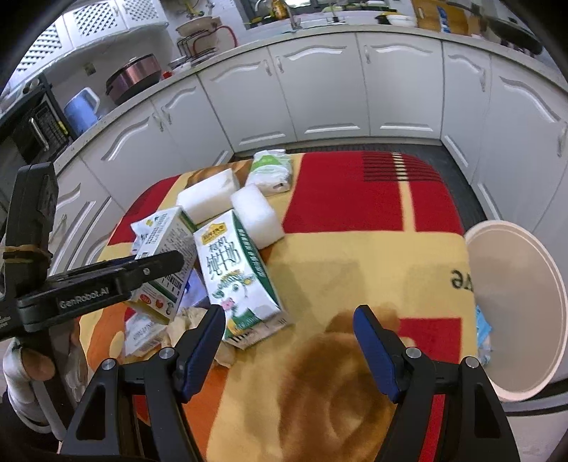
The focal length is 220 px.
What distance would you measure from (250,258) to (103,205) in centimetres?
74.6

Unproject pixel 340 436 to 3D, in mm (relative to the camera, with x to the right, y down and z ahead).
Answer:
(37, 124, 106)

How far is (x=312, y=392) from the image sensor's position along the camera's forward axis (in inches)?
5.21

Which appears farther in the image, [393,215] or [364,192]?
[364,192]

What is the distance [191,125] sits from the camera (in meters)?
0.957

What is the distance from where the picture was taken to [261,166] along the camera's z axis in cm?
26.4

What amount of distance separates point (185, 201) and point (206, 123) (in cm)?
112.1

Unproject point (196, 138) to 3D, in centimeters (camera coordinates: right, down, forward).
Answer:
(-48.9, -62.7, 101.2)

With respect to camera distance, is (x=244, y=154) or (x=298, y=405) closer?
(x=298, y=405)

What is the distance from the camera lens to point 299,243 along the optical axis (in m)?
0.210

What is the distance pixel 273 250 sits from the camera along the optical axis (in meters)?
0.213

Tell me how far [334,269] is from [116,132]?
0.908m

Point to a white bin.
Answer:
(515, 313)

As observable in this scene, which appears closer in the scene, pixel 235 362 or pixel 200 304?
pixel 235 362

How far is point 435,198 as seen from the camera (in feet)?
0.643

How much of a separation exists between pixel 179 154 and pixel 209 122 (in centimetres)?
36.0

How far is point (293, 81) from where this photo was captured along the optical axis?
91.9 cm

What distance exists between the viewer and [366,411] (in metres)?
0.113
